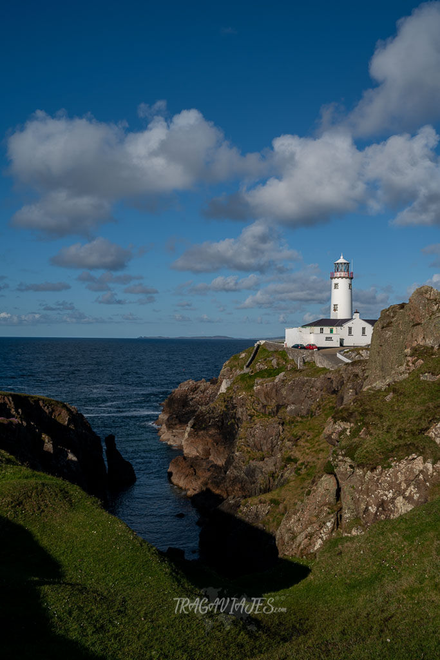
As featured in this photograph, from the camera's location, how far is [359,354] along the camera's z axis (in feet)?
206

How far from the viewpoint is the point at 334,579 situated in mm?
24297

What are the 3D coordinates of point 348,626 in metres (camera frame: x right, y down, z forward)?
(5.44, 12.59, 18.19)

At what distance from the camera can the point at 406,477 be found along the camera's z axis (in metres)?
28.1

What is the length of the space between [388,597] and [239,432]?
4091 cm

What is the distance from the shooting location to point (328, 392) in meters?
54.0

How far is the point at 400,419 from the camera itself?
3309 centimetres

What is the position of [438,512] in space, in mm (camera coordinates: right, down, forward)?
(12418, 10385, 24375)

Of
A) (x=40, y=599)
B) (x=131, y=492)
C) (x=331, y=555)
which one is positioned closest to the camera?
(x=40, y=599)

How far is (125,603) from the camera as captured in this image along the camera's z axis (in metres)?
18.7

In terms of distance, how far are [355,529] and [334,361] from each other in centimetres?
3652

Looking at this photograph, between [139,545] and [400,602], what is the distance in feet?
44.6

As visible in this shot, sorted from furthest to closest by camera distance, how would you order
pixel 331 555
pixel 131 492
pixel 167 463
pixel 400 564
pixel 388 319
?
1. pixel 167 463
2. pixel 131 492
3. pixel 388 319
4. pixel 331 555
5. pixel 400 564

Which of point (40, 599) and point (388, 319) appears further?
point (388, 319)

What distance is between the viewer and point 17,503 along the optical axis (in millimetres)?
27172

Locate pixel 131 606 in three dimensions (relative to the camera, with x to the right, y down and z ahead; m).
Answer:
(-3.83, 11.93, 18.48)

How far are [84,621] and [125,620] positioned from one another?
166cm

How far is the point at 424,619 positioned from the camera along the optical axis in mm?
16844

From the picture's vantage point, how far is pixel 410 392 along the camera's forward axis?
35750mm

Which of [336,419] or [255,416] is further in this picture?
[255,416]

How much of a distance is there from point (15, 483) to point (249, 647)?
19740 mm

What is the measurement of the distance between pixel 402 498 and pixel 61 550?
20.9m

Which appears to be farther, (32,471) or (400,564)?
(32,471)
